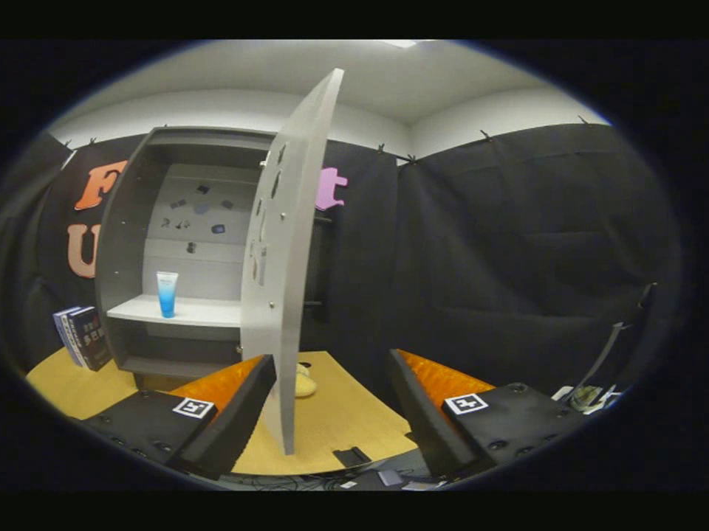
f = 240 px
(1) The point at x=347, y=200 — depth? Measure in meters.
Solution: Approximately 1.152 m.
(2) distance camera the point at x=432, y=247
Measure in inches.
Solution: Approximately 43.6 in.
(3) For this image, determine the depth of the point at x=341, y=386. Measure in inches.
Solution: Approximately 30.1 in.
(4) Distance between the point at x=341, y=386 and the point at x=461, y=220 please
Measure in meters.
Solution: Approximately 0.945 m.
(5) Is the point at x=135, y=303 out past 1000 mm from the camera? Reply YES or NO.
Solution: NO.
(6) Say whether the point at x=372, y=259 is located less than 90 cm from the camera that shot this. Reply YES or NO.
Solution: NO.
